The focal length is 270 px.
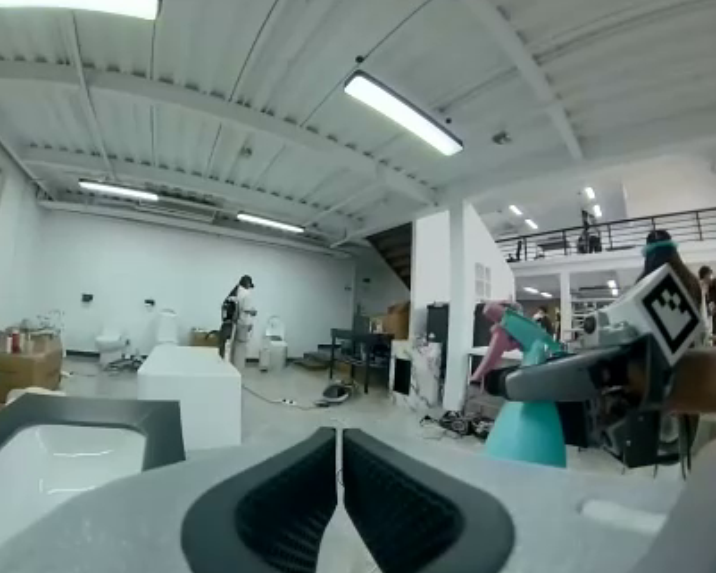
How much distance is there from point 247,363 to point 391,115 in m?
4.610

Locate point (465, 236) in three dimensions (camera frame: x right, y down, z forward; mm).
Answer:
(1369, -642, 3327)

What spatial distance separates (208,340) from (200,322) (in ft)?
2.217

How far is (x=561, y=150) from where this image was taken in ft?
7.793

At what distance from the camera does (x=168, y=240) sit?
4253mm

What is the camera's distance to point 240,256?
502.1 centimetres

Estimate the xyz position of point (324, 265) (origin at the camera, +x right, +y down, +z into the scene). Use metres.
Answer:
(-0.758, -0.487, 5.997)

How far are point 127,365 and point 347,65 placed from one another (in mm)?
4937

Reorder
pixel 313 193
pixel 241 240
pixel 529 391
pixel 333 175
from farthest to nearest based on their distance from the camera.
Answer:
1. pixel 241 240
2. pixel 313 193
3. pixel 333 175
4. pixel 529 391

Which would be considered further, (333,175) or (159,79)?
(333,175)

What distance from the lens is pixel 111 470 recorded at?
310mm

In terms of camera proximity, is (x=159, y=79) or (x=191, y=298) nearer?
(x=159, y=79)

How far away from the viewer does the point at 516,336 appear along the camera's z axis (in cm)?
21.1

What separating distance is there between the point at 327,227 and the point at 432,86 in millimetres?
3434

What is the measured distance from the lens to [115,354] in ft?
10.743

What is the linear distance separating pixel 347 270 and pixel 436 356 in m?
3.590

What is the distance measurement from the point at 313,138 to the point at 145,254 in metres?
3.726

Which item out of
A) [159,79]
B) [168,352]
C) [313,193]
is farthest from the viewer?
[313,193]

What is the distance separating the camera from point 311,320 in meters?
5.752

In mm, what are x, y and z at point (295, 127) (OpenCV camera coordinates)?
(-610, -1614, 2467)

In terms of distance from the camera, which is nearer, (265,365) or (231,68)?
(231,68)

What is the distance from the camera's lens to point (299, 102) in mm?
2174

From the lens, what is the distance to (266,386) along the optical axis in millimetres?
3521
